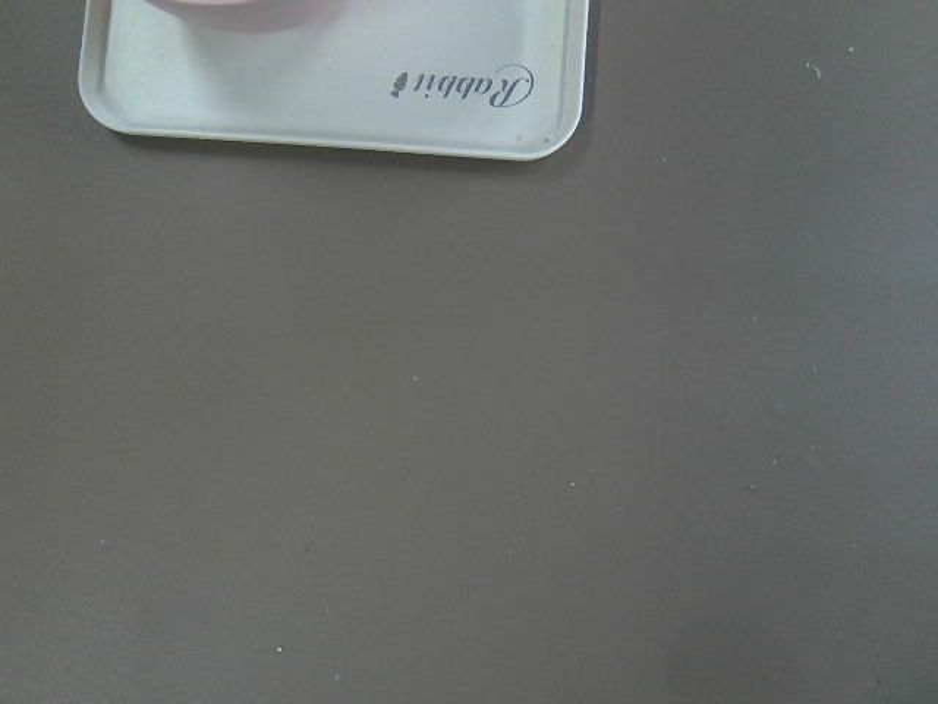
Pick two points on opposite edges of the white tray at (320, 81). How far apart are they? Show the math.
True size ≈ 31.2 cm
Edges: (79, 79), (582, 79)
Size in the image = 582 − 79 = 503 px
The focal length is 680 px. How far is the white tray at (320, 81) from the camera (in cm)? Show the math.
Distance from the camera = focal length × true size ÷ size in the image = 680 × 31.2 ÷ 503 = 42.2 cm
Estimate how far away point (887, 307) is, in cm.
41.9
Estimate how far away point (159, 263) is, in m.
0.423
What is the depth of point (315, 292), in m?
0.421
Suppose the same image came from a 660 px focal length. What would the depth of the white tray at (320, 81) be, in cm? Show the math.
Distance from the camera = focal length × true size ÷ size in the image = 660 × 31.2 ÷ 503 = 40.9 cm
